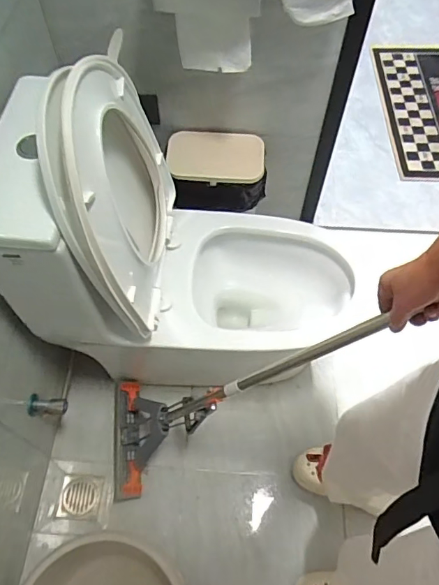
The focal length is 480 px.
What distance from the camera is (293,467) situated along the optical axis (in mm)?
1239

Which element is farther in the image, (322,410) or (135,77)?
(322,410)

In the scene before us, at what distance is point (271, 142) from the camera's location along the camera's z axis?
4.213 ft

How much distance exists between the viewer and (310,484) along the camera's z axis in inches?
47.85

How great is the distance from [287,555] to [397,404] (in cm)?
65.2

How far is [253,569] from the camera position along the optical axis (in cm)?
112.9

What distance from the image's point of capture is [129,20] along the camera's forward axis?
108.8cm

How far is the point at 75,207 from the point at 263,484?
2.856 feet

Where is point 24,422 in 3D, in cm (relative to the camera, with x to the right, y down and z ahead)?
(-45.7, 30.5, 111.8)

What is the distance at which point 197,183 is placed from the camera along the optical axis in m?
1.222

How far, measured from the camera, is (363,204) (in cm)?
163.2

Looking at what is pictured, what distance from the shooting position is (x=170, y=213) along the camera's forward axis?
1.132 meters

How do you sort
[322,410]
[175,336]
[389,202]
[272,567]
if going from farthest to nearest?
[389,202]
[322,410]
[272,567]
[175,336]

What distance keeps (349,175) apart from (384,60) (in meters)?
0.741

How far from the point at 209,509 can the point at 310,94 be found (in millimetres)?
1061

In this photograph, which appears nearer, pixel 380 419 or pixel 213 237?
pixel 380 419

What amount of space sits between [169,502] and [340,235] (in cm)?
94.8

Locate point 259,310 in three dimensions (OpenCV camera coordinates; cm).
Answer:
(10.5, 4.8, 125.2)

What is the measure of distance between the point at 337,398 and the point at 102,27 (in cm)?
108.0

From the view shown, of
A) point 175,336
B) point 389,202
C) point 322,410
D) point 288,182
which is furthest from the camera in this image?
point 389,202

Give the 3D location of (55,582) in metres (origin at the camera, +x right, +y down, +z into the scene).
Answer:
(-0.354, 0.625, 1.039)

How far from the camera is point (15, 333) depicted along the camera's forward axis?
0.962 metres

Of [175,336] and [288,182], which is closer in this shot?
[175,336]
